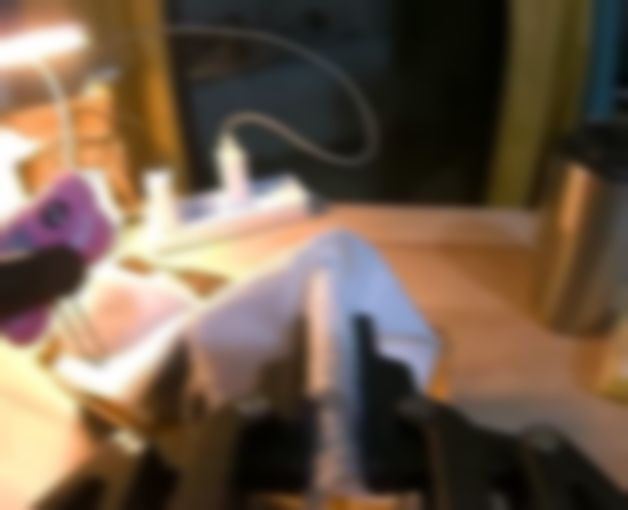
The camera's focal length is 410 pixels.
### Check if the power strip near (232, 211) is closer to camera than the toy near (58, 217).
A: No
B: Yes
A

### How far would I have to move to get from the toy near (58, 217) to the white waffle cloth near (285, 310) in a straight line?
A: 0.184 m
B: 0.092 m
B

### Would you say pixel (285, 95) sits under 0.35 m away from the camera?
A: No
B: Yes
A

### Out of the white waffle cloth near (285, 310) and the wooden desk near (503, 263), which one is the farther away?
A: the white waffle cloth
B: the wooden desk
B

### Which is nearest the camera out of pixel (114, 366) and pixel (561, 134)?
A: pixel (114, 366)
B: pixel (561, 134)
A

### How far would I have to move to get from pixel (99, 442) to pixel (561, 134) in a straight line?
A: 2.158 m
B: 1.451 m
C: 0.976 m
C

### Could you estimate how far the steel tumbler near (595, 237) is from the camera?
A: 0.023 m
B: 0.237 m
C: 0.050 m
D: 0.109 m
B

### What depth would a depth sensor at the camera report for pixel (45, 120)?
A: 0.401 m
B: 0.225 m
A

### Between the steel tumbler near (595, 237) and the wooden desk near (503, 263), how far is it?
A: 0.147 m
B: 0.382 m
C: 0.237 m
A

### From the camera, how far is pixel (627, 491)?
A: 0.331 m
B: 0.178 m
B

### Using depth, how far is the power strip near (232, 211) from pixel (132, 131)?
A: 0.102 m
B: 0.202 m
B

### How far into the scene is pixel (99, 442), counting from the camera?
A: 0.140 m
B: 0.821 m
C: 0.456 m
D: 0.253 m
D

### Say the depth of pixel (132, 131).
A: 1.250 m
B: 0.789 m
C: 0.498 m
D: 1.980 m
C

